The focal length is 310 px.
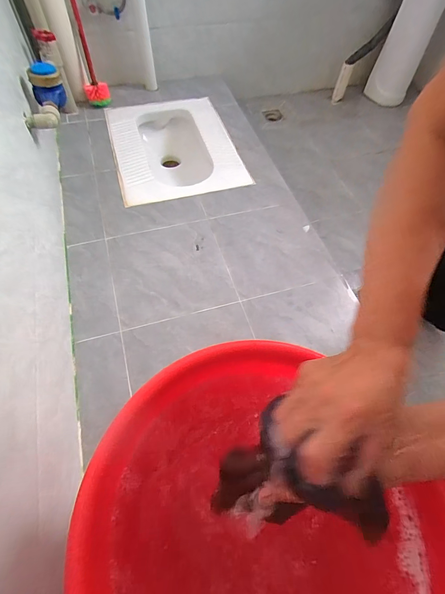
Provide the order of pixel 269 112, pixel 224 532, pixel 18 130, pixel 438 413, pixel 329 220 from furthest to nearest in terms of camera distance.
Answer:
1. pixel 269 112
2. pixel 329 220
3. pixel 18 130
4. pixel 224 532
5. pixel 438 413

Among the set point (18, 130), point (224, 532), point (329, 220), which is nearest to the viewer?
point (224, 532)

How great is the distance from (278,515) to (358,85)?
208.7 cm

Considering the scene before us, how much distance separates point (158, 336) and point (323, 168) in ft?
3.472

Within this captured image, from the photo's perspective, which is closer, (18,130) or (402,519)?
(402,519)

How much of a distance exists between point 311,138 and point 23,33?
49.42 inches

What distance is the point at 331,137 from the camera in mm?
1478

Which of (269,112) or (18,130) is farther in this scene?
(269,112)

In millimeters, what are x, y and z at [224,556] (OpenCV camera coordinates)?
(2, 263, 317)

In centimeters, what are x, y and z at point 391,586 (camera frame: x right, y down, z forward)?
(16.8, 28.8, 31.2)

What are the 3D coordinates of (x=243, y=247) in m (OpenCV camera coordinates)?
(0.061, -0.146, 0.925)

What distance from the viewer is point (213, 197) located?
1.042 meters

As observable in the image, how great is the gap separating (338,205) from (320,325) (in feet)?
2.075

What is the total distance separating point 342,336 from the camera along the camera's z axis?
0.770 metres

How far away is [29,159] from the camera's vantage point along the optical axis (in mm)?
791

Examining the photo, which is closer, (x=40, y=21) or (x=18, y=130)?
(x=18, y=130)

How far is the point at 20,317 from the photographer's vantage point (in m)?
0.519

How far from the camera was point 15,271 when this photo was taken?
0.541 meters

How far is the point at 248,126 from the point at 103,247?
84.7 centimetres

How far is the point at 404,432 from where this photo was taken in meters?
0.267

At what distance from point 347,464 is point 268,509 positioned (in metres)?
0.111

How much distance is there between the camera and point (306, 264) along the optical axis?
0.894 meters

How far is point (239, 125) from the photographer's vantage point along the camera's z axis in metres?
1.316
